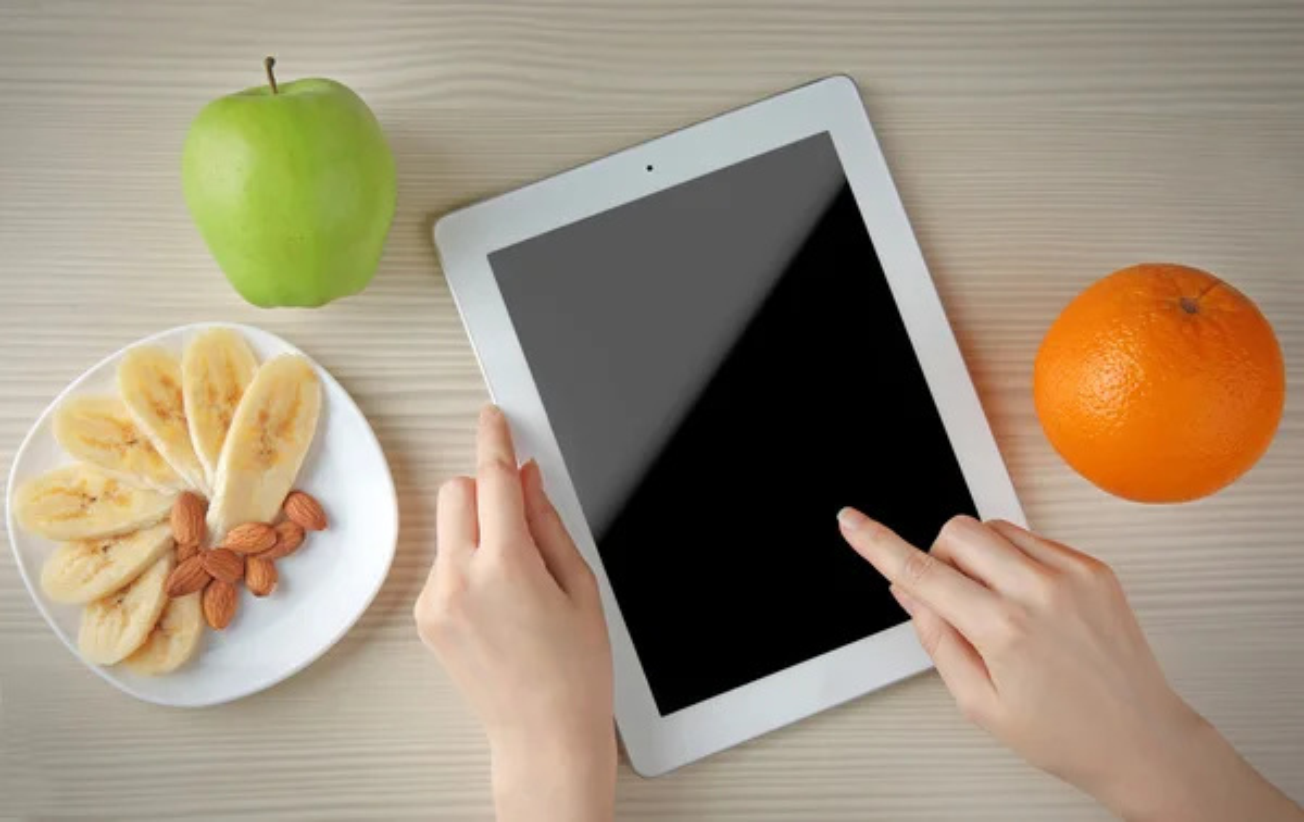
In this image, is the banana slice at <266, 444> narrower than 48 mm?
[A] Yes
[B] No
A
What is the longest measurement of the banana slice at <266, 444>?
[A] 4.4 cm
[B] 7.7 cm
B
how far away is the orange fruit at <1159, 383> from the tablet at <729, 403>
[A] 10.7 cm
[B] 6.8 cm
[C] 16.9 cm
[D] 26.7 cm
C
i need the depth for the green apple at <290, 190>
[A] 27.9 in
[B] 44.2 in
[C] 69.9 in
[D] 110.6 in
A
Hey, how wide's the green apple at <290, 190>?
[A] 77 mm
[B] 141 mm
A
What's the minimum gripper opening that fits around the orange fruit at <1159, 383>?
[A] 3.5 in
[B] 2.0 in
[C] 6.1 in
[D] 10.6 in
A
